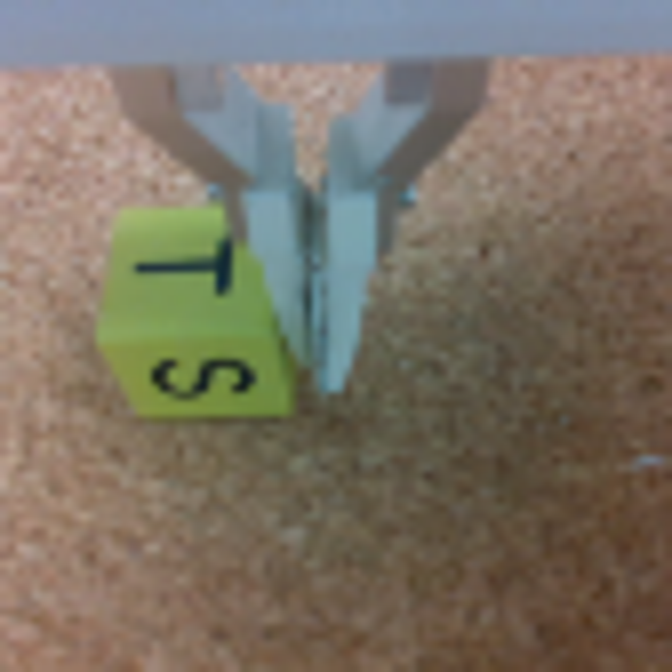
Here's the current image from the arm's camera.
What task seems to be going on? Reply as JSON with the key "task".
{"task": "manipulating a lettered block with the gripper"}
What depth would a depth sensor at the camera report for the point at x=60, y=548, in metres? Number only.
0.177
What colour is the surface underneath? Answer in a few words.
Speckled brown
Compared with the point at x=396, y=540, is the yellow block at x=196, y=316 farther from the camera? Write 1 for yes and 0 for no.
1
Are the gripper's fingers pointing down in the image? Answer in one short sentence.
Yes, the fingers point down in the image.
